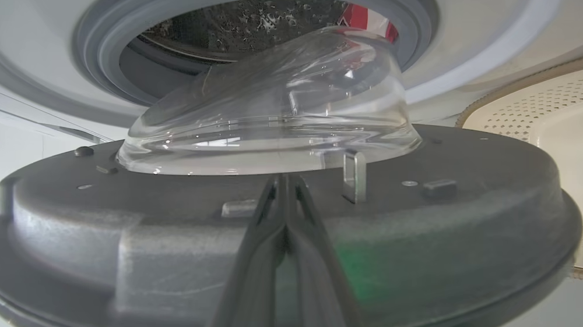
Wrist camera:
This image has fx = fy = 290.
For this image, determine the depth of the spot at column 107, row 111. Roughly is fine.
32 cm
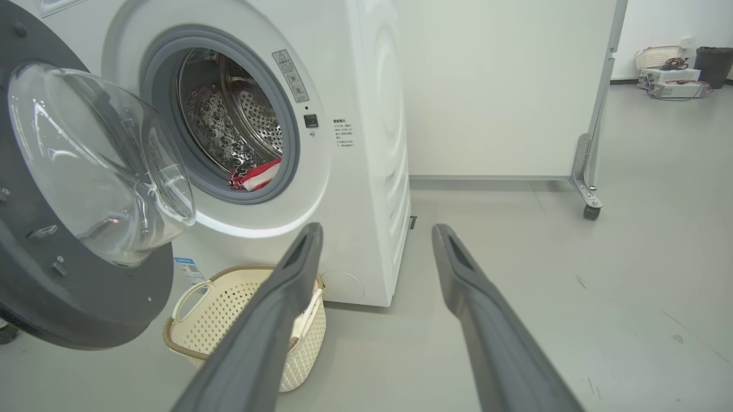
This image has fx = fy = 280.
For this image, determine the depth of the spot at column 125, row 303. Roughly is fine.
30 cm
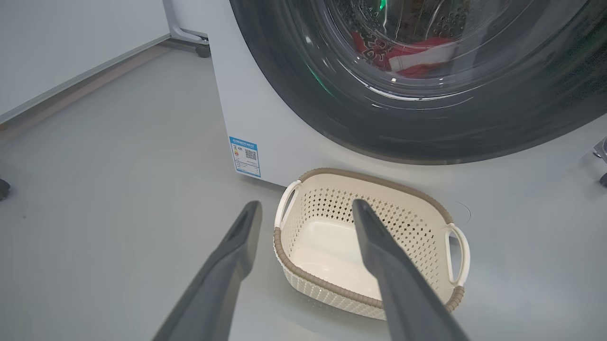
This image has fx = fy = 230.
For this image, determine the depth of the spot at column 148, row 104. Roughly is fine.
62 cm
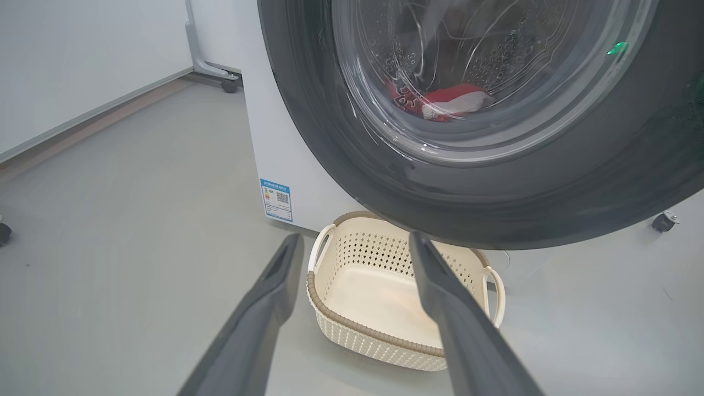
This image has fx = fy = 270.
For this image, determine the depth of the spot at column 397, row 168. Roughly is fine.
33 cm
